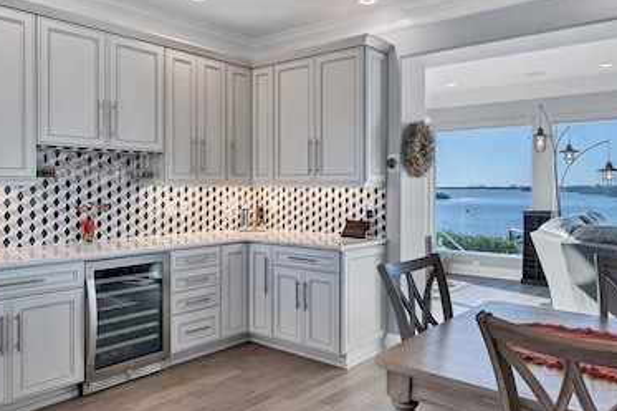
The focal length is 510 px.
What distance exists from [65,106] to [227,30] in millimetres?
1817

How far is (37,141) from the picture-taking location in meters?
3.55

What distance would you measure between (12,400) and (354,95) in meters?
3.03

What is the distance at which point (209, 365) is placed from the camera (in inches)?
159

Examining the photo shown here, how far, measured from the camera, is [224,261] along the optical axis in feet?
14.1

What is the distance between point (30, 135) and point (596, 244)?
4.18 metres

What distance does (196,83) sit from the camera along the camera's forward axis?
4.46 meters

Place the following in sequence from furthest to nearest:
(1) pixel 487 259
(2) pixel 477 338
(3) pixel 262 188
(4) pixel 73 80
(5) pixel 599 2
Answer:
(1) pixel 487 259
(3) pixel 262 188
(4) pixel 73 80
(5) pixel 599 2
(2) pixel 477 338

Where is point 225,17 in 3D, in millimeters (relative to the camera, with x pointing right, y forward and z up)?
(-720, 4520, 1666)

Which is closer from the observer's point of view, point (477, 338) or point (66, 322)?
point (477, 338)

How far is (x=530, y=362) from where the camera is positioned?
1673 mm

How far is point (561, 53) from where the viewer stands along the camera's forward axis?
17.8 ft

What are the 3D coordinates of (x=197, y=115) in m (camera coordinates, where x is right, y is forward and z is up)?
(-0.95, 4.47, 0.79)

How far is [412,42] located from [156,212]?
264cm

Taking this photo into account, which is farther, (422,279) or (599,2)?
(422,279)

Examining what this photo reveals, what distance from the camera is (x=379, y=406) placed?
322 cm

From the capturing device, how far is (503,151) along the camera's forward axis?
774cm

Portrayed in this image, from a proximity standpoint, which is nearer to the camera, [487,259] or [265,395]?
[265,395]

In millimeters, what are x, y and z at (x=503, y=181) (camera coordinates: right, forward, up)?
(3096, 7827, 384)

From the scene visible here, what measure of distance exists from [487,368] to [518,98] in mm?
6649

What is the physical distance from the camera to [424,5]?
12.9 ft

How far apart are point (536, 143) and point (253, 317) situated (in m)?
4.55

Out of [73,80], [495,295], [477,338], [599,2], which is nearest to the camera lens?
[477,338]
